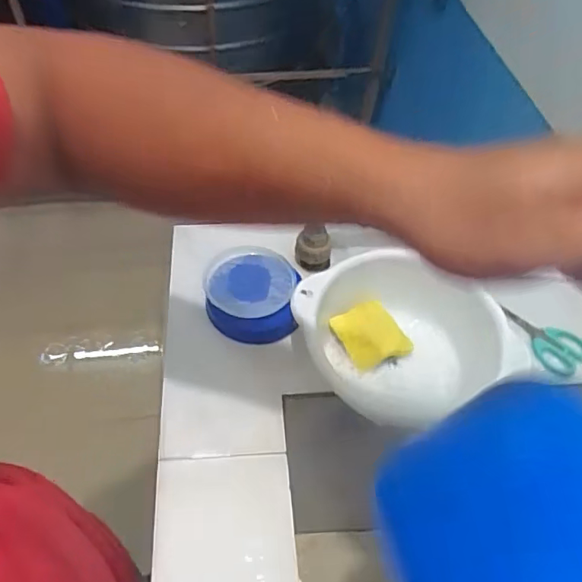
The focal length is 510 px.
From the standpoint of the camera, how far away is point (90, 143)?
28.4 centimetres

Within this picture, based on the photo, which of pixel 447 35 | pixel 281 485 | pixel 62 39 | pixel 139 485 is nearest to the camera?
pixel 62 39

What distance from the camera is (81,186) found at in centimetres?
30.7

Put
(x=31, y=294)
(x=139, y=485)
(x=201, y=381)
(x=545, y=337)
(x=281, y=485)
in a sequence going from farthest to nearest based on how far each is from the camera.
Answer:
(x=31, y=294) → (x=139, y=485) → (x=545, y=337) → (x=201, y=381) → (x=281, y=485)

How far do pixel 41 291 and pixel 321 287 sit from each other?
1.449 meters

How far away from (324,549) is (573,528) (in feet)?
1.898

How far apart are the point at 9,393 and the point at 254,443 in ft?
4.073

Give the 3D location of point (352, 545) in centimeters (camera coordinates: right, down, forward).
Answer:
(9.6, 41.1, 82.8)

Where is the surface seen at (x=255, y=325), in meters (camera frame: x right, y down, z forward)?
(-0.043, 0.040, 0.585)

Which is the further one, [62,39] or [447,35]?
[447,35]

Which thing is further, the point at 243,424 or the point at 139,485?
the point at 139,485

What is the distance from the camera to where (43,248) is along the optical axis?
1.709m

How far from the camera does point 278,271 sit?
25.09 inches

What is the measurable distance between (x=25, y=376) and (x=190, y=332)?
3.836 ft

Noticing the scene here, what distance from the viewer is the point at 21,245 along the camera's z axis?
1.695 meters

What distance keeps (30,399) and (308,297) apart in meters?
1.257

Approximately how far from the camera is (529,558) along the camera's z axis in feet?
1.130

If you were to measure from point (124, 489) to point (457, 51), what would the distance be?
5.114 feet

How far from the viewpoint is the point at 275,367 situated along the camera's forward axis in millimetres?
573

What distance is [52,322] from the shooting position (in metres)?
1.678

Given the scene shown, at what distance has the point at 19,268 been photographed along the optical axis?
5.522 ft

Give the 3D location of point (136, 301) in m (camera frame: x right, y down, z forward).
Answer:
(-0.542, 0.040, 1.747)

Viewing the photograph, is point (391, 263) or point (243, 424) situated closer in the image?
point (243, 424)
